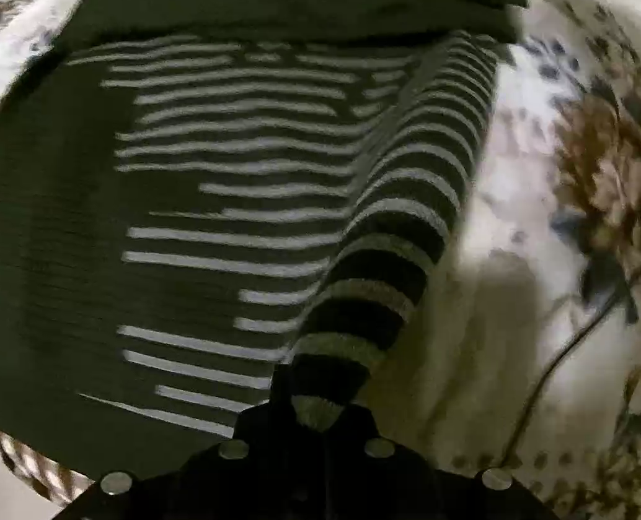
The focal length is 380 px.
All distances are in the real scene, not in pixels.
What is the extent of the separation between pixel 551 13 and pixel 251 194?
1.287 feet

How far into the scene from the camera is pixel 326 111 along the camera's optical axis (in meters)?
0.268

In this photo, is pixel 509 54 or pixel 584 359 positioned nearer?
pixel 584 359

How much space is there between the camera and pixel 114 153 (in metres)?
0.269

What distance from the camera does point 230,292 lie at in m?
0.234

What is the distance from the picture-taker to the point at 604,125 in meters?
0.247

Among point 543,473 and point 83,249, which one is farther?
point 83,249

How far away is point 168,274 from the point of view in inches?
9.39

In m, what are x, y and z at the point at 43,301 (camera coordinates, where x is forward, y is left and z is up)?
(0.236, 0.215, -0.030)

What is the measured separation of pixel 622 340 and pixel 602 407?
0.172 ft

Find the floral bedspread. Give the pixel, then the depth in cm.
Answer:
(607, 201), 23.5 cm

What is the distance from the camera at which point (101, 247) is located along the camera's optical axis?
0.808ft

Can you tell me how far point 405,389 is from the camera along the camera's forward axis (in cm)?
21.4

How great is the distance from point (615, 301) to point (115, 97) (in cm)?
45.1

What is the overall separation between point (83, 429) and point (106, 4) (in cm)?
46.6

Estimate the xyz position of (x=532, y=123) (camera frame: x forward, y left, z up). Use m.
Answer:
(0.260, -0.173, 0.112)

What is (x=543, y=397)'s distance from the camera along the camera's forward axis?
209 mm
